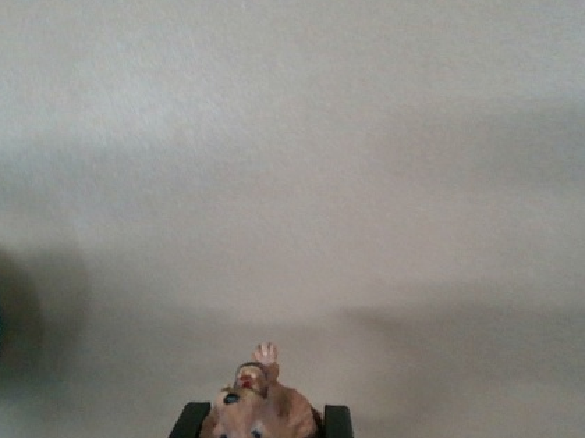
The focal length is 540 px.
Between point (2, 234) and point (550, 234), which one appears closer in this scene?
point (550, 234)

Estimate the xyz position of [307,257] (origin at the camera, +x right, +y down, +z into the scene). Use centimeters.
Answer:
(0.7, 1.8, 24.0)

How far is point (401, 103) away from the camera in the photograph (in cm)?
22.2

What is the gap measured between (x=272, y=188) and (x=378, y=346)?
0.086 meters

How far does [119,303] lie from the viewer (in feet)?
0.860

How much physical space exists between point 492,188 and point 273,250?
0.097m

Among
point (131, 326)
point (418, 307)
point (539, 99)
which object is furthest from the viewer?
point (131, 326)

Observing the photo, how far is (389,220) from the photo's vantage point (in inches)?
9.09

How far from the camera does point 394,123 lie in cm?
22.4

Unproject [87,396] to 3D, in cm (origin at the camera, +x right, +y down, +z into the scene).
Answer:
(-10.7, 9.3, 27.5)

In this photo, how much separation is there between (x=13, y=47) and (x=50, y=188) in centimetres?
6.5

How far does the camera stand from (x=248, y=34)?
0.751 ft

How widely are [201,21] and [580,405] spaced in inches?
9.15

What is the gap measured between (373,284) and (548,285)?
0.238ft

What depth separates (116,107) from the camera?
0.245 meters

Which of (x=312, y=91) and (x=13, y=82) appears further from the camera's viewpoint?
(x=13, y=82)

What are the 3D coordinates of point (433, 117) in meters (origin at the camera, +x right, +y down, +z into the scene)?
(0.057, -0.041, 0.220)

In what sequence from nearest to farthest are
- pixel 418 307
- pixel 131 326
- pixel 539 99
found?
pixel 539 99 < pixel 418 307 < pixel 131 326

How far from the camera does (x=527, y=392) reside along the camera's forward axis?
0.232 m

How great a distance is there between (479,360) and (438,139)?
0.099 m

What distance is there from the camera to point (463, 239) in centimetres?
22.6

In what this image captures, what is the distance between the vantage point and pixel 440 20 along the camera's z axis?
0.702 feet
